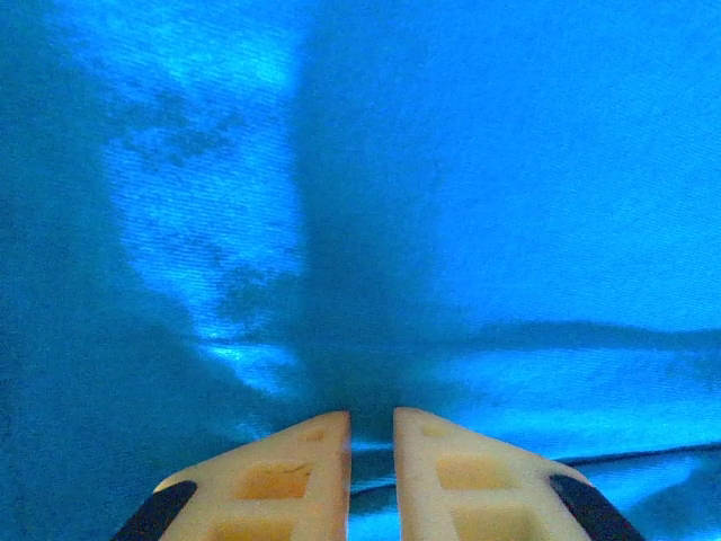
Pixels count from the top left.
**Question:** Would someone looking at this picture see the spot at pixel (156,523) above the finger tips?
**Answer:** no

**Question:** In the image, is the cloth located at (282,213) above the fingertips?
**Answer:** yes

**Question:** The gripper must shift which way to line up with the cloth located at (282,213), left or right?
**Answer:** left

